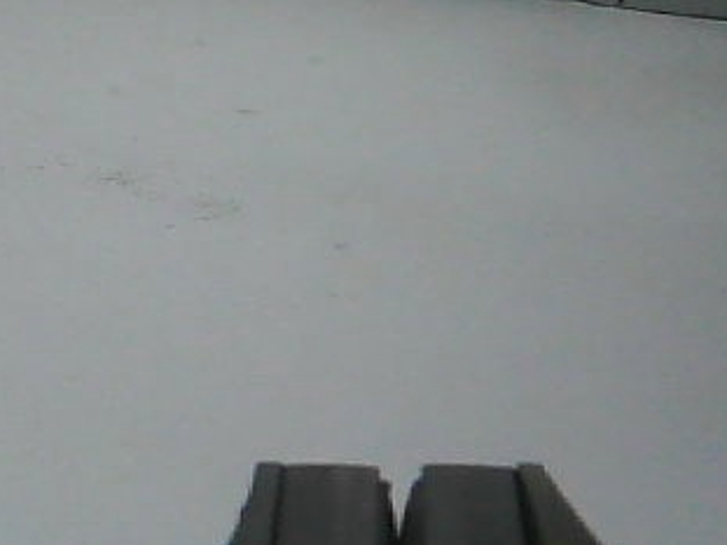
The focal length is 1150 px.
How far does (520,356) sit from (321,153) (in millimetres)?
908

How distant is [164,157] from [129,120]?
0.847ft

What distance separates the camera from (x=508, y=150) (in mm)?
2664

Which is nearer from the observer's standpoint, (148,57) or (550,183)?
(550,183)

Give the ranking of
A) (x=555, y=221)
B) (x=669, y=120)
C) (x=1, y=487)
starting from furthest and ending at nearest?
1. (x=669, y=120)
2. (x=555, y=221)
3. (x=1, y=487)

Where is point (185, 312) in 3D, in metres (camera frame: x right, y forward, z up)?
(-0.298, 1.959, -0.067)

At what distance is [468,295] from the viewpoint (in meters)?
2.043

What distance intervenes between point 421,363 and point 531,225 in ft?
1.907

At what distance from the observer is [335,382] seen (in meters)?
1.789

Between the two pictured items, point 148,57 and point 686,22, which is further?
point 686,22

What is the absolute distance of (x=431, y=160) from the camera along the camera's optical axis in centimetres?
260.2

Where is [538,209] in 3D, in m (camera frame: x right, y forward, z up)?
(0.364, 2.384, 0.130)

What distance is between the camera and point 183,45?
10.727ft

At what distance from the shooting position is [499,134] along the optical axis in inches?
108.34

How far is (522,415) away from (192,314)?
1.927 ft

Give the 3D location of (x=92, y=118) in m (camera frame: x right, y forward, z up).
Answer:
(-0.634, 2.733, 0.362)

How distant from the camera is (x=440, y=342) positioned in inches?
74.97

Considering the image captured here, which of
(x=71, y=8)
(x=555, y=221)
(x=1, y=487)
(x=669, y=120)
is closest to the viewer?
(x=1, y=487)

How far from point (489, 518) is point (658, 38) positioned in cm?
359.9

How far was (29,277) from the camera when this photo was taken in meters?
2.044

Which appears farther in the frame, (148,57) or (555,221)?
(148,57)

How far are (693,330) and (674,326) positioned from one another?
0.032 metres

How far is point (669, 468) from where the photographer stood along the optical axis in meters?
1.621
